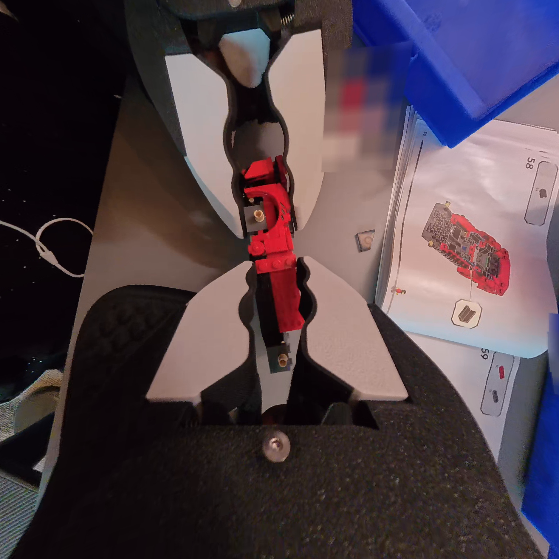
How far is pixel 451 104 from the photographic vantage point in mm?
159

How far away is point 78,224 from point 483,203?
0.341 m

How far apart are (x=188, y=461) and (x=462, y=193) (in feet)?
0.847

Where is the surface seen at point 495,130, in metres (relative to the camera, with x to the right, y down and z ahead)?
(0.185, -0.128, 0.205)

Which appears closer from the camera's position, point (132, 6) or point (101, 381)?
point (132, 6)

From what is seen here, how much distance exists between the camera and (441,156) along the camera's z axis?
0.673 feet

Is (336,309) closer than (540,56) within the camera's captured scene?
Yes

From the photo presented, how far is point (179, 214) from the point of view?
0.697ft

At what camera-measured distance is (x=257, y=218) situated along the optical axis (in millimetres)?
143

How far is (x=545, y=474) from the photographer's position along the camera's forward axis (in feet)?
0.589

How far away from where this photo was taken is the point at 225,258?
8.29 inches

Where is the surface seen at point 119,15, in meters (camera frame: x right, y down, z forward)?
(-0.109, -0.179, 0.164)

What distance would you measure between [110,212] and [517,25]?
0.384 meters

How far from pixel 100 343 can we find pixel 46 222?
98 mm

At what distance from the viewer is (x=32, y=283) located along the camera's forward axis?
17.7 cm

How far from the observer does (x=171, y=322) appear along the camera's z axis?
0.085m

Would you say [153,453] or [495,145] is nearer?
[153,453]

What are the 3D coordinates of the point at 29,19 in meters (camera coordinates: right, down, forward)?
(-0.159, -0.165, 0.153)

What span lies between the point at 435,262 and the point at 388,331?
14.2 centimetres

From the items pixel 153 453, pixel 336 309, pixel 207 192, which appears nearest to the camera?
pixel 153 453

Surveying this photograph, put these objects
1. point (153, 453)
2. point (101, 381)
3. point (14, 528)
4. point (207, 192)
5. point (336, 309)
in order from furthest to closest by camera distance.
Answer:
point (14, 528), point (101, 381), point (207, 192), point (336, 309), point (153, 453)

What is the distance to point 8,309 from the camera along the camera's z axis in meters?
0.168

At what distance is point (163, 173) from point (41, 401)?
1.191 metres
